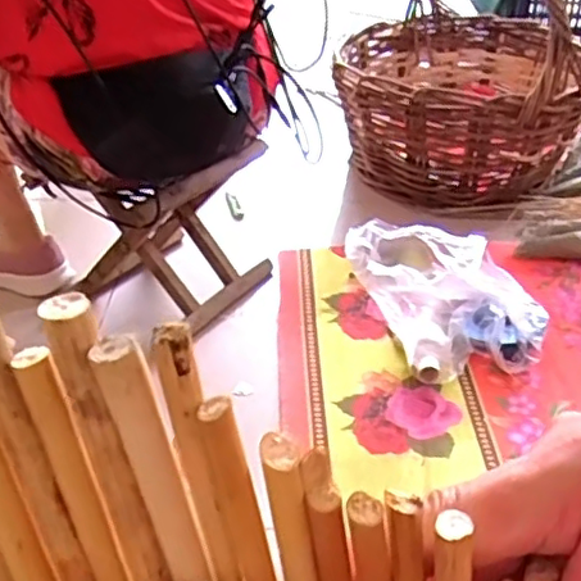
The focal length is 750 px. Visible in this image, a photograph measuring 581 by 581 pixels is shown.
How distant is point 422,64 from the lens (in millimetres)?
1656

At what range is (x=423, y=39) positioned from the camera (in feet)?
5.307

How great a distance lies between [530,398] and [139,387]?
981mm

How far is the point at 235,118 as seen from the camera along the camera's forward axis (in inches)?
38.79

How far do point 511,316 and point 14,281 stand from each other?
0.800 meters

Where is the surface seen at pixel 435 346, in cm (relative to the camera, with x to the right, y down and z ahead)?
(20.8, 8.1, 106.3)

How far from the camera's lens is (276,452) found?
6.54 inches

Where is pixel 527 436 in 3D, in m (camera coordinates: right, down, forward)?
(0.325, 0.200, 1.001)

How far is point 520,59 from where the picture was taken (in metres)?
1.623

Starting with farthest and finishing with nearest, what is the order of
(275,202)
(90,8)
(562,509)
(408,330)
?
(275,202) > (408,330) > (90,8) > (562,509)

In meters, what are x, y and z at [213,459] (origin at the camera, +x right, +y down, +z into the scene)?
(-0.016, 0.036, 0.162)

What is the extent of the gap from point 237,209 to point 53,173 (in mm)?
524

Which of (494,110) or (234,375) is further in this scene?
(494,110)

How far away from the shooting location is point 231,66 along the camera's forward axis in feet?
3.225

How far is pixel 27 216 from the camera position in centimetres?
123.8

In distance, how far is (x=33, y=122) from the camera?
98.0 cm

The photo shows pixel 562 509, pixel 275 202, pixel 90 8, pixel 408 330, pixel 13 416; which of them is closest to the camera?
pixel 13 416

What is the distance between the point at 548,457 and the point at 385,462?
79.1 cm

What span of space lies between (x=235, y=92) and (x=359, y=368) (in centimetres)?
42.9

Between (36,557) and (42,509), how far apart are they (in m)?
0.014

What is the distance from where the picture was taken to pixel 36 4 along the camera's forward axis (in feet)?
3.064

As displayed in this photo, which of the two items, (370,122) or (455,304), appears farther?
(370,122)
